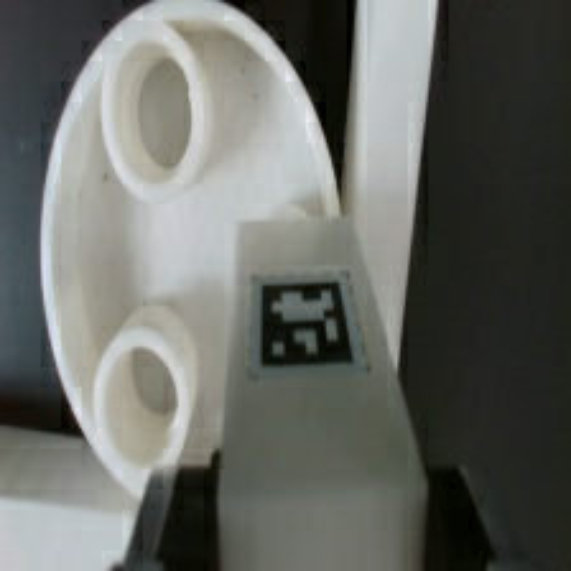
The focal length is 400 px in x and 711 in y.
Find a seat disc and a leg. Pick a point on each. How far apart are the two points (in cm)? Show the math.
Seat disc: at (179, 243), depth ≈ 16.1 cm
Leg: at (312, 383), depth ≈ 8.1 cm
Offset across the image ≈ 5.3 cm
Depth offset = 16.1 - 8.1 = 8.0 cm
Distance = √(offset across the image² + depth offset²) = √(5.3² + 8.0²) = 9.6 cm
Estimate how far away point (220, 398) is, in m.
0.170
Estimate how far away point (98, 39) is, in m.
0.152
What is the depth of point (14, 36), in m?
0.150
